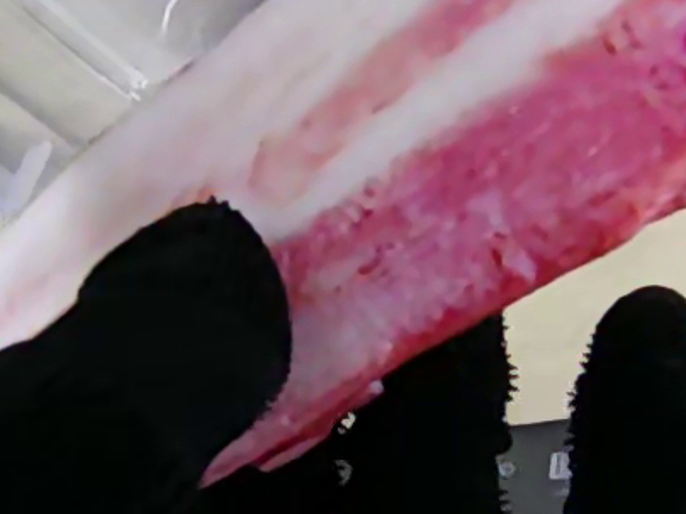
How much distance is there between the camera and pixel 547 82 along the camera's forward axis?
0.110 meters

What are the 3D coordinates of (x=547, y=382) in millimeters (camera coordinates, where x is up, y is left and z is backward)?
(-65, -105, -476)

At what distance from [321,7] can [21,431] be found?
0.254 ft

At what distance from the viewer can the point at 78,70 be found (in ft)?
1.077

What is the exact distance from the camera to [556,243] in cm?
10.6

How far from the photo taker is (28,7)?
307 mm

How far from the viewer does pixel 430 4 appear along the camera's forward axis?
118mm

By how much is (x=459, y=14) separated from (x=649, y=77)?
2.4 centimetres

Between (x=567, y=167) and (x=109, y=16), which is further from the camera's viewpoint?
(x=109, y=16)

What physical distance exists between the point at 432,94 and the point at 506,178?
0.048 feet

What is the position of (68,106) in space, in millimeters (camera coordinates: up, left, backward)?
(54, 100, -343)

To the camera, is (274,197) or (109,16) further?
(109,16)

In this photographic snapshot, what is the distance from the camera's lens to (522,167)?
4.28 inches

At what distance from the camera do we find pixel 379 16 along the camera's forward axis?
4.75 inches

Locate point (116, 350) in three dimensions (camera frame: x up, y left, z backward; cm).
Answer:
(-0.8, 1.8, -7.3)

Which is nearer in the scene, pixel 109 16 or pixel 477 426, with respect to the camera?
pixel 477 426

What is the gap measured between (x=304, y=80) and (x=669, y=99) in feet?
0.147

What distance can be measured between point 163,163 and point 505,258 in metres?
0.050

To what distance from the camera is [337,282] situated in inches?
4.55

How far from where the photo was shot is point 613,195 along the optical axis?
10.4 cm
